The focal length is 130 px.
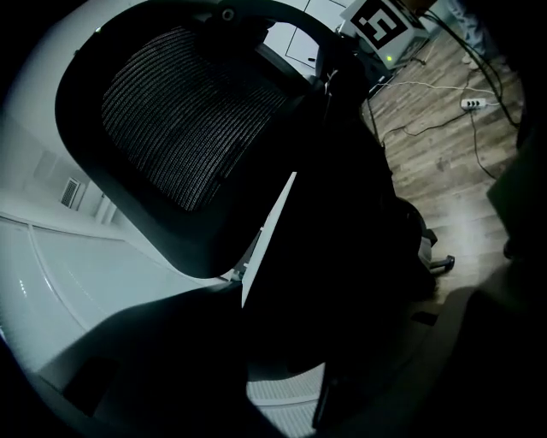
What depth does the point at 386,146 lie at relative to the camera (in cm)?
120.2
